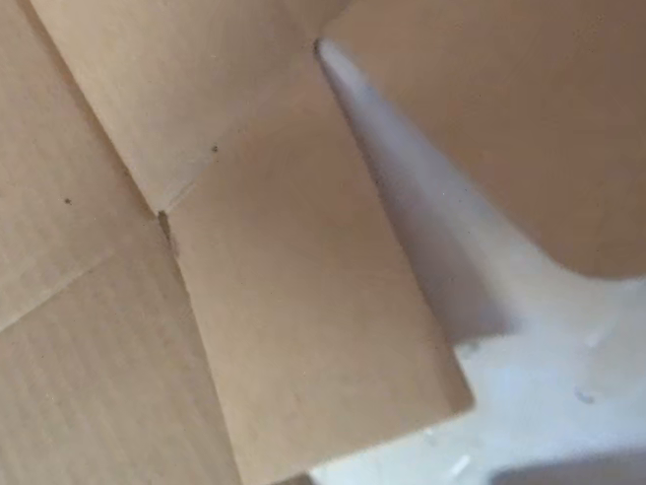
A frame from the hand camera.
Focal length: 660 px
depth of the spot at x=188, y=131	4.8 inches
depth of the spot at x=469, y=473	4.2 inches
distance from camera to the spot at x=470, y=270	3.9 inches
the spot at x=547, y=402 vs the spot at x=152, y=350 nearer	the spot at x=547, y=402
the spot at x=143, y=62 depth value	4.9 inches
